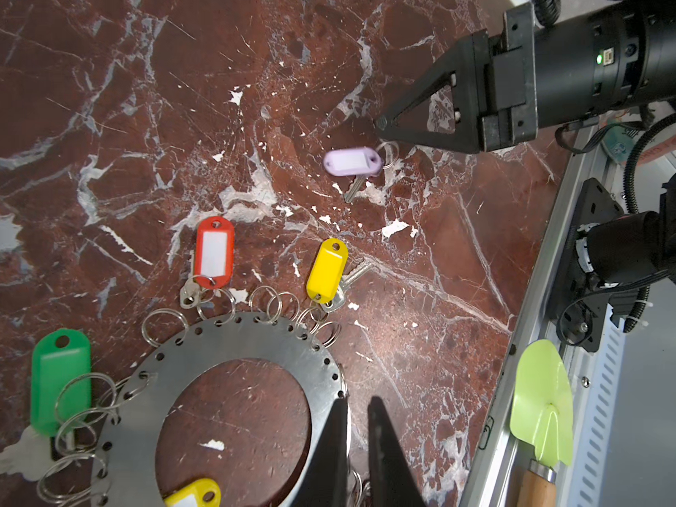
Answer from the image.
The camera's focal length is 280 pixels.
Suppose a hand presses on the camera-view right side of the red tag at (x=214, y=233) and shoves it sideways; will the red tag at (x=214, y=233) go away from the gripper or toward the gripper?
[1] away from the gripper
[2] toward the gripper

1

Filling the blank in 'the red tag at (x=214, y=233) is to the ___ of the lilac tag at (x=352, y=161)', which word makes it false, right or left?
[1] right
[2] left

1

